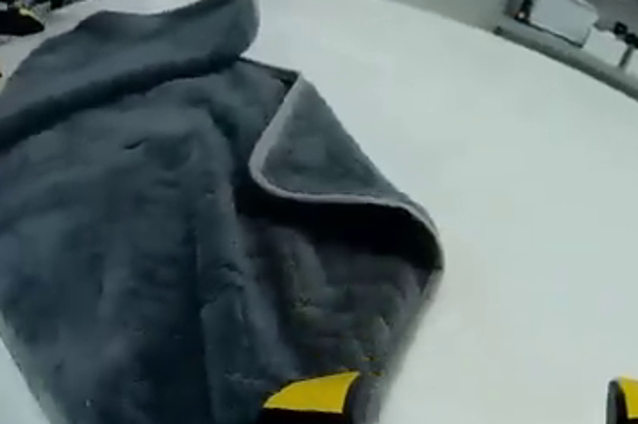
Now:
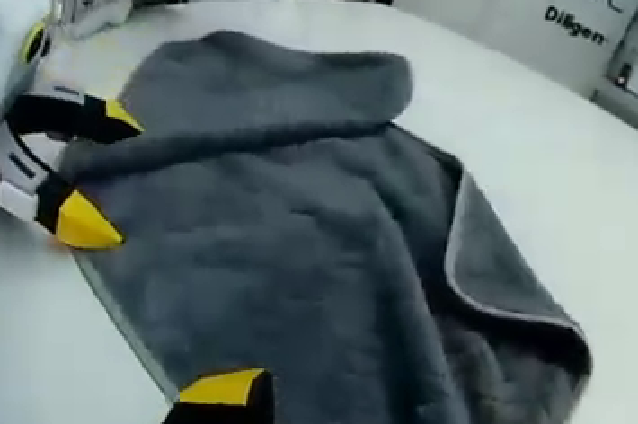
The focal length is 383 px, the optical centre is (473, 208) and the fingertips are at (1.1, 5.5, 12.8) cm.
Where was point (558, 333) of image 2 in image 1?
[388, 216]
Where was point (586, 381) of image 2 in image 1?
[438, 278]
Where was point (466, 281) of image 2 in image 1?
[281, 176]
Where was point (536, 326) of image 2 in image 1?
[358, 208]
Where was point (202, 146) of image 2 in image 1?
[50, 110]
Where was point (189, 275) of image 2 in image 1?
[25, 225]
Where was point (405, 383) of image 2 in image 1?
[195, 285]
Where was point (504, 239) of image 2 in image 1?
[341, 138]
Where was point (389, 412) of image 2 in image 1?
[182, 324]
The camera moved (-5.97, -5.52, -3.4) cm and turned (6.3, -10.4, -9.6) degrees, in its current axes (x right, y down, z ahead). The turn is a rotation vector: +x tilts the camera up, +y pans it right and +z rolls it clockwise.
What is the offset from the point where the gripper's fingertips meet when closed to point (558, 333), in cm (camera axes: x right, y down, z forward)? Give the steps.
Match in image 1: (388, 216)
Lens distortion: small
Corrected for the turn = (388, 216) rotated by (-6.3, 10.4, 9.6) degrees = (455, 249)
Parallax in x = 455 - 558 = -103 px
Pixels from centre = 455 - 473 = -18 px
Depth = (focal length * move right - pixels from centre * move ahead) / parallax = (383 * (-5.97) - (-18) * (-3.4)) / (-103) = (-2286.51 - 61.2) / (-103) = -2347.71 / (-103) = 22.8 cm
Right of the camera ~ 5.3 cm
Down from the camera ~ 7.9 cm
From the fingertips = (right, down, depth) - fingertips = (5.3, 7.9, 22.8) - (1.1, 5.5, 12.8) = (4.2, 2.4, 10.0) cm
Between the fingers? no
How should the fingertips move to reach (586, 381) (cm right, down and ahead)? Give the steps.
Match in image 1: (438, 278)
Lens distortion: too large to triangulate
Estimated depth ~ 21.8 cm
Right of the camera ~ 7.2 cm
Down from the camera ~ 11.0 cm
From the fingertips = (right, down, depth) - fingertips = (7.2, 11.0, 21.8) - (1.1, 5.5, 12.8) = (6.1, 5.5, 9.0) cm
Between the fingers? no
